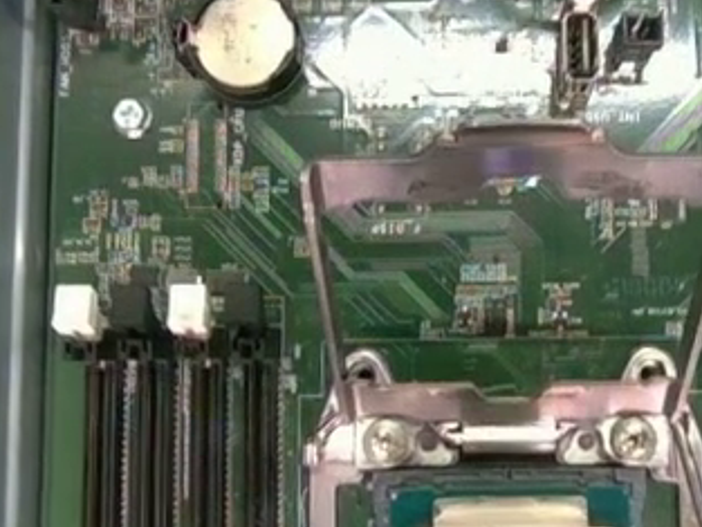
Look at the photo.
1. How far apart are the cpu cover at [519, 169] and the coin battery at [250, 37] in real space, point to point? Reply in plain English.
The distance of the cpu cover at [519, 169] from the coin battery at [250, 37] is about 8.1 centimeters.
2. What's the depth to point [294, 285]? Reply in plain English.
The distance between the lens and point [294, 285] is 17.8 centimeters.
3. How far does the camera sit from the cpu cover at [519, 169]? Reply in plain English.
As far as I can tell, the cpu cover at [519, 169] is 11.8 centimeters from the camera.
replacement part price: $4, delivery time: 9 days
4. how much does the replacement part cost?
$4
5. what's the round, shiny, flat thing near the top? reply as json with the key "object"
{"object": "coin battery"}
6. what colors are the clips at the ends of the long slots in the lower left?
some of the clips are white and the others are black.
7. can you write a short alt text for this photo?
a close-up of a green computer motherboard with a raised metal frame over the cpu socket and memory slots to the left.
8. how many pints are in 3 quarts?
there are 6 pints in 3 quarts.
